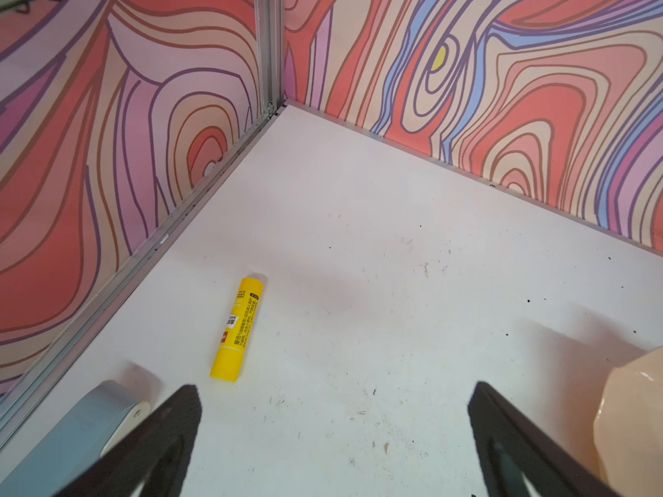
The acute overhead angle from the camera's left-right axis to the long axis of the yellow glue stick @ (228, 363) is 81°.
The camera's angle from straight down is 33°.
